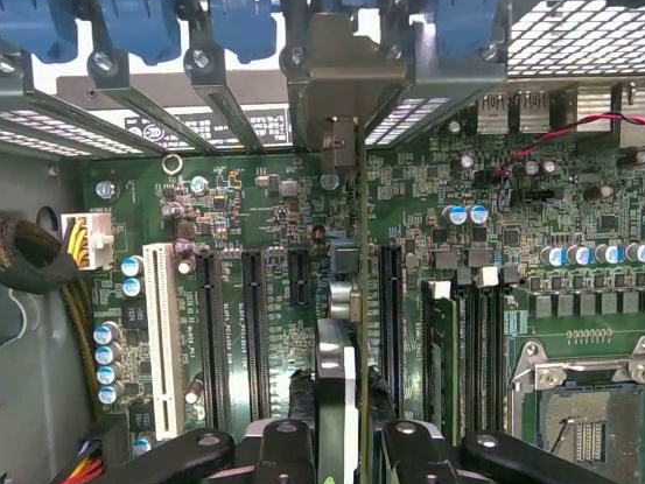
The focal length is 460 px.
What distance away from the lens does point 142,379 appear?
0.209 metres

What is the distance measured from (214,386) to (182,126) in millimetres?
121

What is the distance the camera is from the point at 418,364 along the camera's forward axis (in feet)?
0.701

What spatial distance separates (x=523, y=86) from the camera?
0.601 ft

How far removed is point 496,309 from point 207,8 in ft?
0.575

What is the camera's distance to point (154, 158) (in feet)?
0.668

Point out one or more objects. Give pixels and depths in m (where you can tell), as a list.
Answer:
- gpu (343,350)
- green motherboard (233,198): 0.206 m

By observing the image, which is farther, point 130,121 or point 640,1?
point 130,121

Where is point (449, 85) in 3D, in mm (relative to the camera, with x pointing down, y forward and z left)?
(-35, 102, -28)

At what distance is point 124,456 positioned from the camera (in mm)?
199

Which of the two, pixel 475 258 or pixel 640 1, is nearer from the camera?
pixel 640 1

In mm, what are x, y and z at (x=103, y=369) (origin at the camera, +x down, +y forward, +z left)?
(56, 199, 97)

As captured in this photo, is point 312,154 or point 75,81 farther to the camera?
point 312,154

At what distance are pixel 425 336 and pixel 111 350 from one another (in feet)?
0.464

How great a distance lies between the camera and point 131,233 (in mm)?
205

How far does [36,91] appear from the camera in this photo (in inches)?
3.89

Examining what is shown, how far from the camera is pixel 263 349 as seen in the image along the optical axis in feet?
0.691

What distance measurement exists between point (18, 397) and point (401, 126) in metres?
0.167
